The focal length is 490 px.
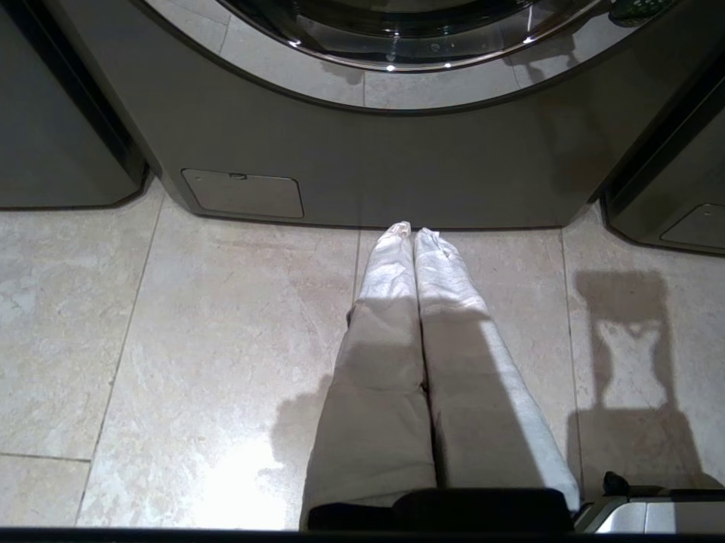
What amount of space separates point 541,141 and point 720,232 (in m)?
0.363

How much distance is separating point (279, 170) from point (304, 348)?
26.2 cm

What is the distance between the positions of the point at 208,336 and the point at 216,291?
0.073m

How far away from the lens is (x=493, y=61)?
0.465 metres

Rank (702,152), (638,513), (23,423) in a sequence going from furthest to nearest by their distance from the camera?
(23,423) > (702,152) > (638,513)

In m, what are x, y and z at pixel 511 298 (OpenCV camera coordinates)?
(0.233, 0.041, 0.774)

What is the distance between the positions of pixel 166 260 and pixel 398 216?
1.229 feet

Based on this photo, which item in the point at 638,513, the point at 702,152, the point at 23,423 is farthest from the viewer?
the point at 23,423

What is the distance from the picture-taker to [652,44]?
460mm

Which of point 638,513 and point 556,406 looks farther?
point 556,406

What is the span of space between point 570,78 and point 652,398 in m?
0.487

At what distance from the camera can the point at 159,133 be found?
608 millimetres

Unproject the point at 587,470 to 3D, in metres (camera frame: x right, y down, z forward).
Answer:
(0.311, 0.275, 0.675)

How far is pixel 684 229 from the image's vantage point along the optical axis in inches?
29.07

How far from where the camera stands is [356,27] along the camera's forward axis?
0.455m

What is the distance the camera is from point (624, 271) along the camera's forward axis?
79.4 centimetres

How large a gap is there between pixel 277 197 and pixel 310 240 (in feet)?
0.357

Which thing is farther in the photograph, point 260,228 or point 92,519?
point 260,228

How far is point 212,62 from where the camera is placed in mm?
486

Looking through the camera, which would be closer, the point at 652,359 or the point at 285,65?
the point at 285,65

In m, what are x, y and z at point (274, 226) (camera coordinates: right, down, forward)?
(-0.144, -0.074, 0.819)

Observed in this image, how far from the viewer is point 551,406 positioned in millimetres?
712

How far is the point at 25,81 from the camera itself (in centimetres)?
56.7
